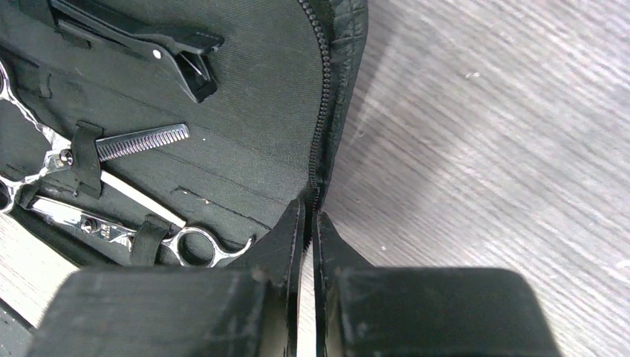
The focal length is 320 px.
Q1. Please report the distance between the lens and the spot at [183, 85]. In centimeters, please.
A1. 13.8cm

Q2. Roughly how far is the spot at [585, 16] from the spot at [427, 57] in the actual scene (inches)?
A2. 2.0in

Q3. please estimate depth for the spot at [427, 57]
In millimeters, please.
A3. 124mm

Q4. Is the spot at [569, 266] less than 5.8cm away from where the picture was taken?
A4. no

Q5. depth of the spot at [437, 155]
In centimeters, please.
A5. 13.2cm

